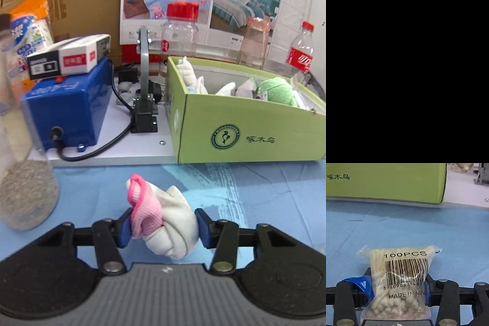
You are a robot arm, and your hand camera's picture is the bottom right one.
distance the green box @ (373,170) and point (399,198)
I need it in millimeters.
59 millimeters.
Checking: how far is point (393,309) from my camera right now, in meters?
0.121 meters.
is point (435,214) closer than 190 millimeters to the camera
No.
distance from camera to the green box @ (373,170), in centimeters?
24.0 centimeters.
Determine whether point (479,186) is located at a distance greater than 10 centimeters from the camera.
Yes.
